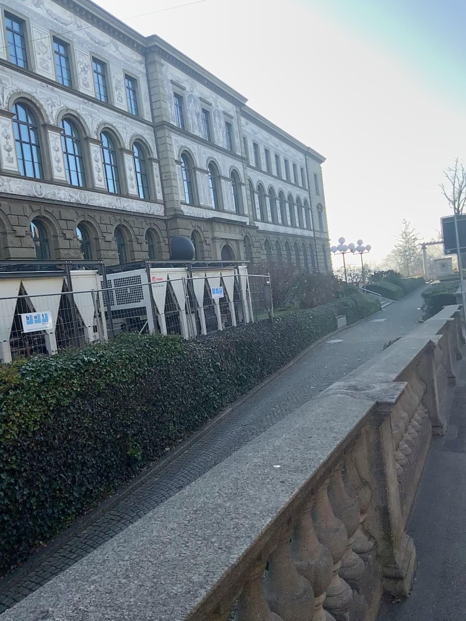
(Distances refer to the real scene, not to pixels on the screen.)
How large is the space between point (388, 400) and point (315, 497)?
31.0 inches

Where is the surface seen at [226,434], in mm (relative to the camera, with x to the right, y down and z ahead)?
(-25, 536, 2117)

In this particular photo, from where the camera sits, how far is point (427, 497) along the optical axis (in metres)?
3.89

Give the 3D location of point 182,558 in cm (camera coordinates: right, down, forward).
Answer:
(-10, 52, 106)

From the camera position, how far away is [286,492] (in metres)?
1.40

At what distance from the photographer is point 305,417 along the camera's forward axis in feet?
7.26

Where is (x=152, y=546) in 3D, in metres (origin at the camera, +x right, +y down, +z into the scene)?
(-0.17, 0.52, 1.11)

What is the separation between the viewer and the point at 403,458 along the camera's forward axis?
10.0 ft

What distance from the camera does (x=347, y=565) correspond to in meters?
2.38

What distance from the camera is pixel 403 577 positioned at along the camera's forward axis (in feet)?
8.71

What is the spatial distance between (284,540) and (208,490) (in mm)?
516

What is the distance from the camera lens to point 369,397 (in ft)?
8.44

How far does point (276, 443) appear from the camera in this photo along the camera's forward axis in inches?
72.4

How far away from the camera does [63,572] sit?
1.07 metres
